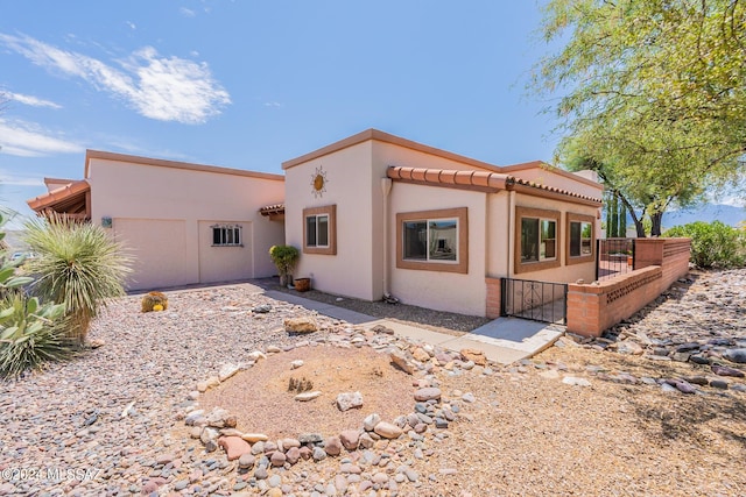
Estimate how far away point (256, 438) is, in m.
3.19
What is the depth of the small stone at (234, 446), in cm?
307.0
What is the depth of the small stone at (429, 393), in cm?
398.0
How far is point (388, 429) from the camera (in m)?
3.29
